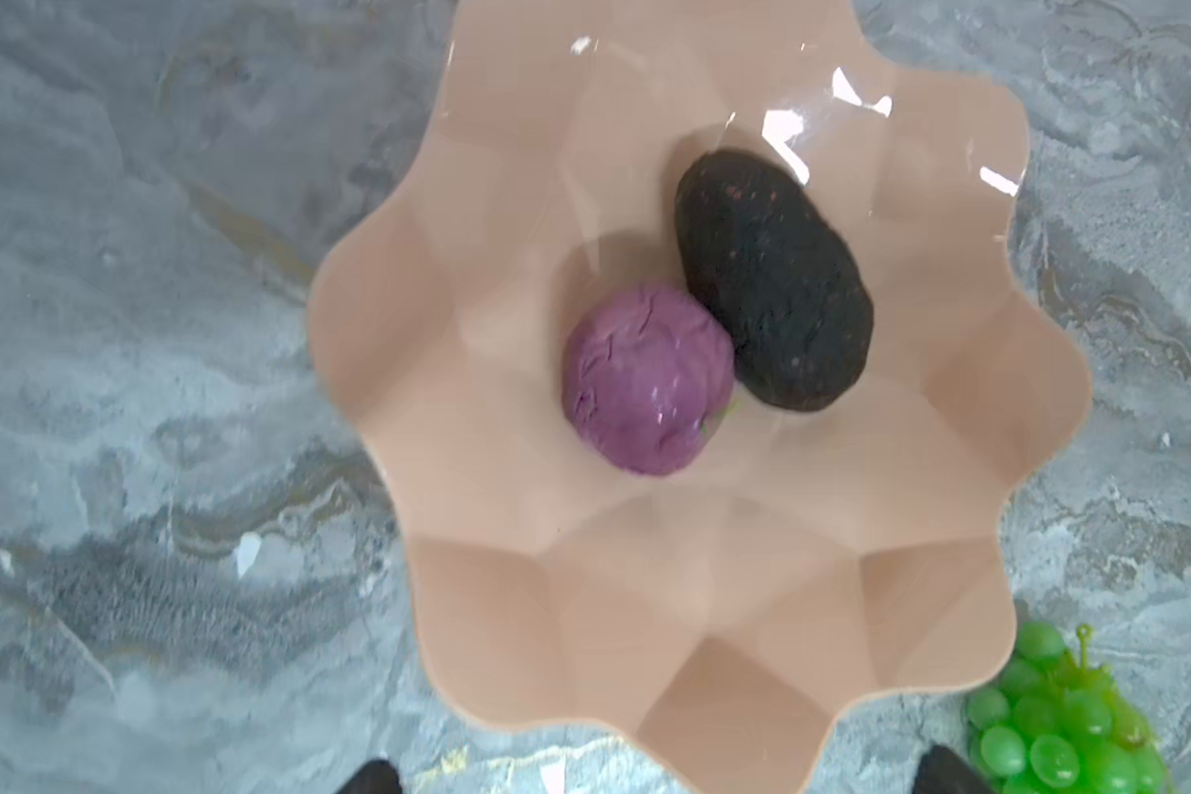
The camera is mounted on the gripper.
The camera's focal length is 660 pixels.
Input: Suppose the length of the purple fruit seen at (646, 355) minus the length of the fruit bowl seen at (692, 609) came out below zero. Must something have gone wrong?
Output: no
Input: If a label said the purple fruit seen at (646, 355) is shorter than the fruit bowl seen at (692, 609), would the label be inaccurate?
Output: no
